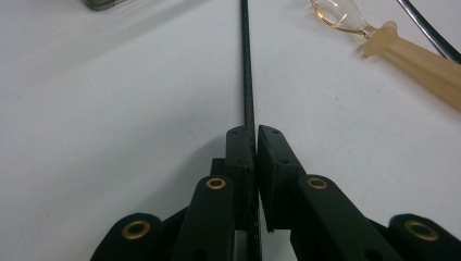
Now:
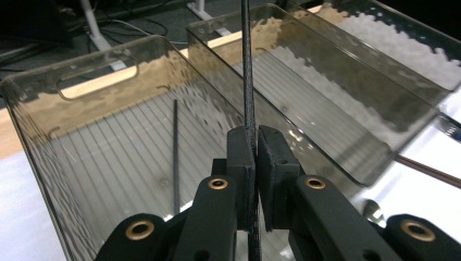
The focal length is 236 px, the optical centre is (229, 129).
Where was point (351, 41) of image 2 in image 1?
out of view
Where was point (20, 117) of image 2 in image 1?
out of view
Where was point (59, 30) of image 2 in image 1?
out of view
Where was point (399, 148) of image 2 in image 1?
out of view
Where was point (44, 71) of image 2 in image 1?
out of view
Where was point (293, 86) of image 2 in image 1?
out of view
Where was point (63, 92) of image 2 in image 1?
out of view
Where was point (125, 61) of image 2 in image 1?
out of view
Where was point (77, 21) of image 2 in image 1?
out of view
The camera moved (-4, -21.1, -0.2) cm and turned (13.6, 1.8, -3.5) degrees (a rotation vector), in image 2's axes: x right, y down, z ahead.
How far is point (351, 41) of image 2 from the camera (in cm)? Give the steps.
Same point in image 1: out of view, so can't triangulate
Estimated depth: about 31.8 cm
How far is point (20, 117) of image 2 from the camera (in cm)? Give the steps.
Same point in image 1: out of view, so can't triangulate
Estimated depth: about 20.2 cm
